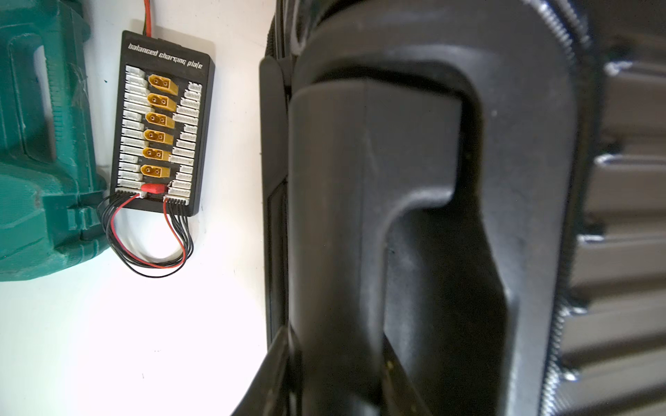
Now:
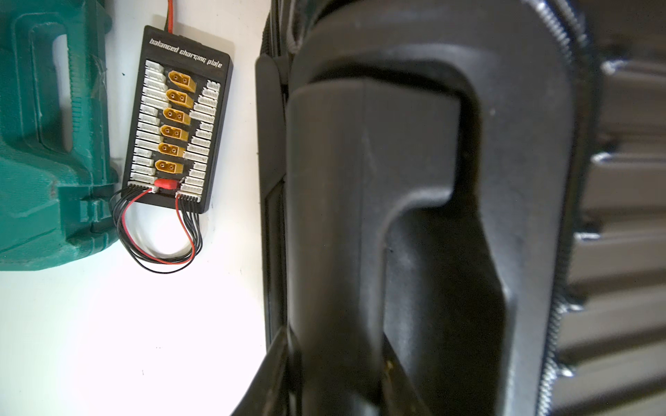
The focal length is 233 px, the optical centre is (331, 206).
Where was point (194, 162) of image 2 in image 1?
[180, 165]
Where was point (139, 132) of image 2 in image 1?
[124, 138]
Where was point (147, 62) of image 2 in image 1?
[127, 68]
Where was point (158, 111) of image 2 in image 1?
[141, 116]
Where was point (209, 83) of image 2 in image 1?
[191, 85]
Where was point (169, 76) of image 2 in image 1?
[149, 80]
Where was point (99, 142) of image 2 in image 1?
[83, 150]
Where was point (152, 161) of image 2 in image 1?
[138, 166]
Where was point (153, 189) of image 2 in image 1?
[141, 194]
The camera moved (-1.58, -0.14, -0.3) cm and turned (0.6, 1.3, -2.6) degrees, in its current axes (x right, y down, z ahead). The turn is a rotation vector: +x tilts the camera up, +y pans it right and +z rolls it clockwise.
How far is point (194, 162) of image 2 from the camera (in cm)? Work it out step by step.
In image 1: (180, 165)
Lens distortion: small
Without the rotation = (180, 165) rotated by (-0.6, -1.3, 2.6) degrees = (175, 160)
Disparity in x = 175 − 194 = -19 px
Pixels from centre = 175 − 331 = -156 px
Depth = (focal length × move right − pixels from centre × move ahead) ÷ disparity = (233 × (-1.58) − (-156) × (-0.3)) ÷ (-19) = (-368.14 − 46.8) ÷ (-19) = -414.94 ÷ (-19) = 21.8 cm
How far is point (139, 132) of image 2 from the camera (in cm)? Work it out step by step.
In image 1: (124, 138)
Lens distortion: small
Without the rotation = (124, 138) rotated by (-0.6, -1.3, 2.6) degrees = (118, 130)
Disparity in x = 118 − 139 = -21 px
Pixels from centre = 118 − 331 = -213 px
Depth = (focal length × move right − pixels from centre × move ahead) ÷ disparity = (233 × (-1.58) − (-213) × (-0.3)) ÷ (-21) = (-368.14 − 63.9) ÷ (-21) = -432.04 ÷ (-21) = 20.6 cm
